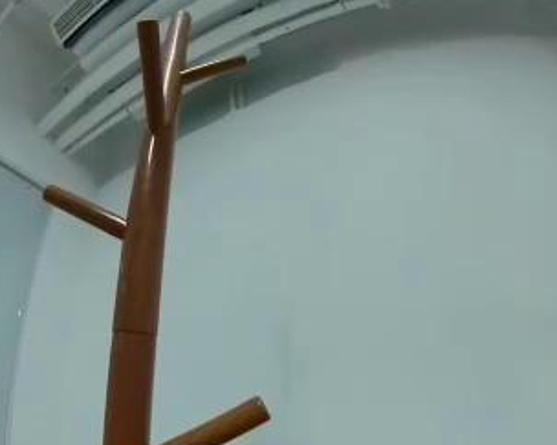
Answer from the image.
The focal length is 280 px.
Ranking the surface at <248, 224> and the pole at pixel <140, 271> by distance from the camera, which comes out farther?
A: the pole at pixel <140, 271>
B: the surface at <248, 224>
B
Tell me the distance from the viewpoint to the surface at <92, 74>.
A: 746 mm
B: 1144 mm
B
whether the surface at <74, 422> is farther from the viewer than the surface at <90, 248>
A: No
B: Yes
A
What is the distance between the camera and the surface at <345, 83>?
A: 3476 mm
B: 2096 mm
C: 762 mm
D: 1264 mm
D
